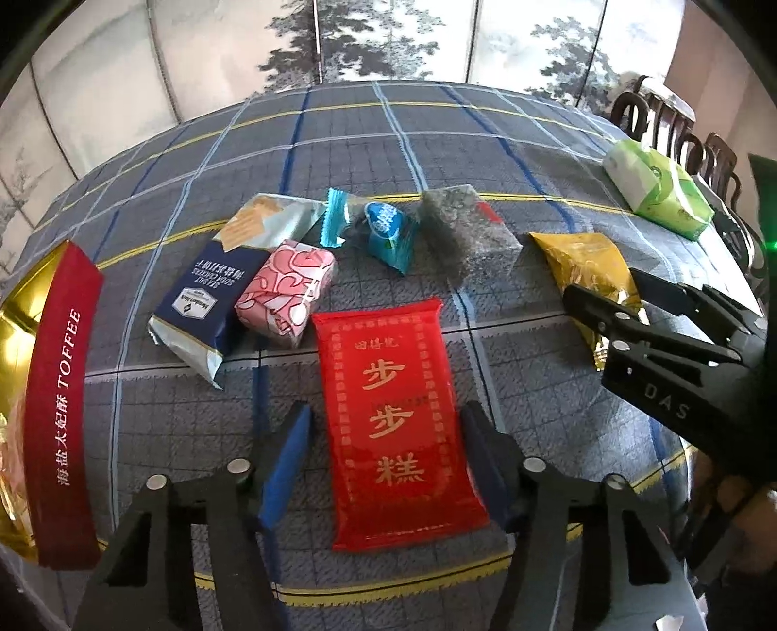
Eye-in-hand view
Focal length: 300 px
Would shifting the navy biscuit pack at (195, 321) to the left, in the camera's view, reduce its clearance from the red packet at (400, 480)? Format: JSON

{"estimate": "no"}

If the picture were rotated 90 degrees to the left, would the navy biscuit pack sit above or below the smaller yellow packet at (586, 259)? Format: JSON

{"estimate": "below"}

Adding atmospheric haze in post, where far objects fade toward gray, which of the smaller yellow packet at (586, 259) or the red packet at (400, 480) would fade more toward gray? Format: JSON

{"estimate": "the smaller yellow packet"}

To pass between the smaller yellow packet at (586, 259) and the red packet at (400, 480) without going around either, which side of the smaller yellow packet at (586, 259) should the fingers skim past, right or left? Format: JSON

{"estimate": "left"}

